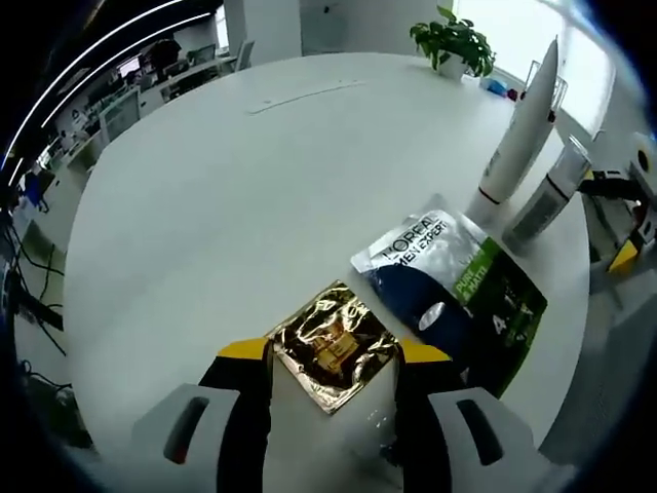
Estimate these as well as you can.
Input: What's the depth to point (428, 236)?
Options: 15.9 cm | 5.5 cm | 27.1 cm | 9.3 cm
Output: 15.9 cm
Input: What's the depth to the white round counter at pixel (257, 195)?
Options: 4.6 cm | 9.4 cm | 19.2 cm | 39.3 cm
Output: 19.2 cm
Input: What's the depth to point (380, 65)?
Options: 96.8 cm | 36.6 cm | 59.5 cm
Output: 59.5 cm
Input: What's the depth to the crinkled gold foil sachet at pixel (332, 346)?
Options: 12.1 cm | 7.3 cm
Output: 12.1 cm
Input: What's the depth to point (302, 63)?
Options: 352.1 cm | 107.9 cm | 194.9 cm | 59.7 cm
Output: 59.7 cm
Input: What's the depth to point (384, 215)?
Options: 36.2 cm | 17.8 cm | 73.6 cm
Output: 17.8 cm
